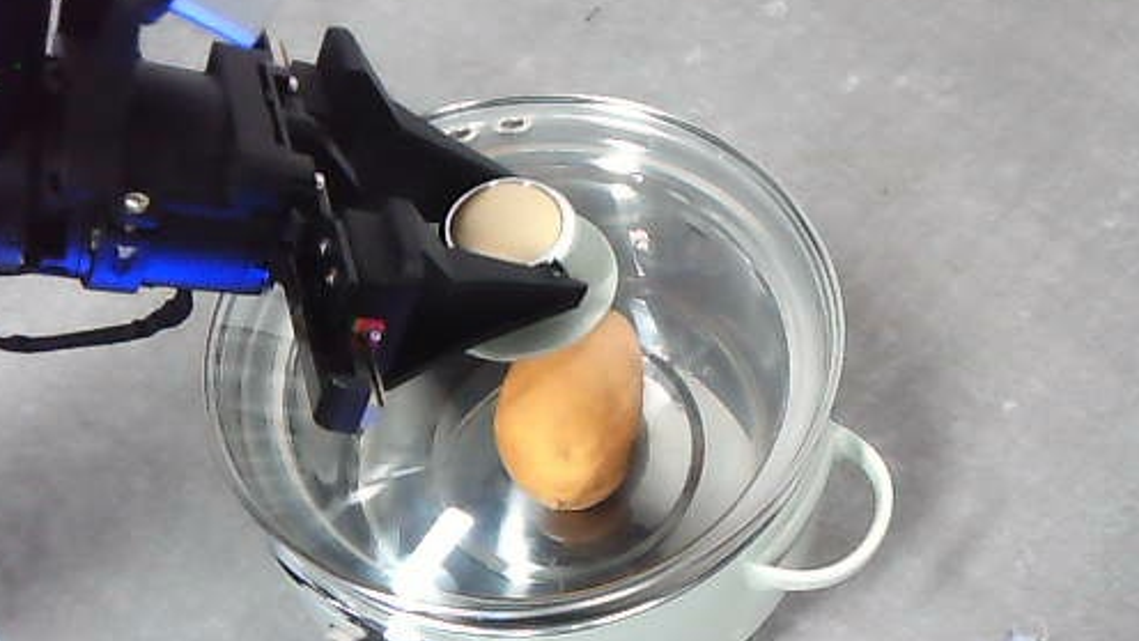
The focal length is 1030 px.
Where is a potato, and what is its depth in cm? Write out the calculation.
Location: (568, 421)
Endpoints: (497, 410), (639, 410)
Span in pixels = 639 - 497 = 142 px
True span ≈ 6.1 cm
Depth = focal length · true span / span in pixels = 1030 · 6.1 / 142 = 44.2 cm
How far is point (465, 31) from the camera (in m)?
0.686
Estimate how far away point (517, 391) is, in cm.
44.0
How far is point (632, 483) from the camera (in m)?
0.481
